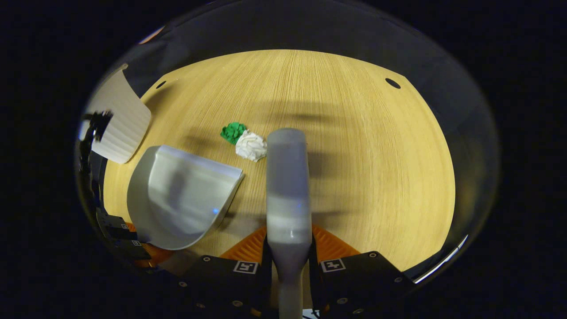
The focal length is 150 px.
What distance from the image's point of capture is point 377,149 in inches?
7.29

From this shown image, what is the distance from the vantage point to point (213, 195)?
0.168m

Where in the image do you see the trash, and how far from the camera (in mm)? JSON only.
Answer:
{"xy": [250, 145], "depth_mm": 167}

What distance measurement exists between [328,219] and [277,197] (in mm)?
90

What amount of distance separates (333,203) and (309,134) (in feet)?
0.366

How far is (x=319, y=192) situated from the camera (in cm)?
16.9

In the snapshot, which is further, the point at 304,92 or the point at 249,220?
the point at 304,92

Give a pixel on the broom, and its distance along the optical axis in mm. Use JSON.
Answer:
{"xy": [287, 186], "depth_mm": 110}

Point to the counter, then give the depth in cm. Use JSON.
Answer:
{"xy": [363, 155], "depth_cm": 18.3}

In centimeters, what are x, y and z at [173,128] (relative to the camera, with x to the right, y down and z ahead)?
(-22.0, -7.7, 21.1)

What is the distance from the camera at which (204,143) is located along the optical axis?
0.196 meters

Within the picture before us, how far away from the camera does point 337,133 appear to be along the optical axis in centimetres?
19.7

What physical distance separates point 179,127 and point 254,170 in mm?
190

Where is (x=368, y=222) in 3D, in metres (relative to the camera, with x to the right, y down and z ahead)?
(0.112, 0.090, 0.150)

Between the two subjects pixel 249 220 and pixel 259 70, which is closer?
pixel 249 220

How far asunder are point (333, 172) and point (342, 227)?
3.24 inches

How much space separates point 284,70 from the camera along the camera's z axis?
0.256 m

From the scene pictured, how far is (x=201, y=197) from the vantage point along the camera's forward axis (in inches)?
6.58

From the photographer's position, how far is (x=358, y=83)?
0.788ft

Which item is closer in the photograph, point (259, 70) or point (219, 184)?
point (219, 184)
